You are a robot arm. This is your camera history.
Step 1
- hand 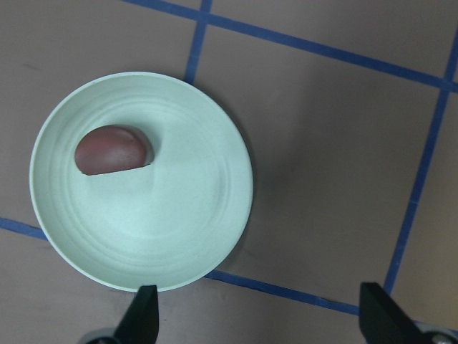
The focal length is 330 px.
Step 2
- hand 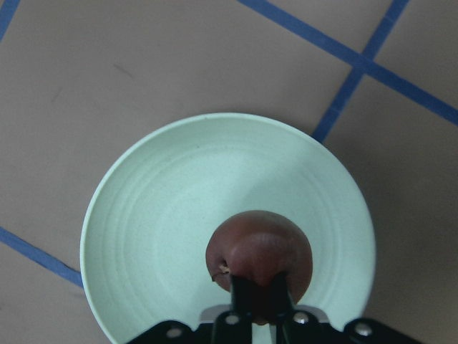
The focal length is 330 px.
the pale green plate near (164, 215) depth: 24 cm
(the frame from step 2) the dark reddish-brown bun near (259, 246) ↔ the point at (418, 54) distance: 19 cm
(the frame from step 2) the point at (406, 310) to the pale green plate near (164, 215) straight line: 19 cm
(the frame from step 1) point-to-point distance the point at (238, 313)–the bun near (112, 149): 20 cm
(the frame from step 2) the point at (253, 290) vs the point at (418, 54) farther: The point at (418, 54)
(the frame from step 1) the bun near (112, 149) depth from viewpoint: 28 cm
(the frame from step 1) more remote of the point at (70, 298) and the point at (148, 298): The point at (70, 298)
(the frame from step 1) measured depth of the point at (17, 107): 31 cm
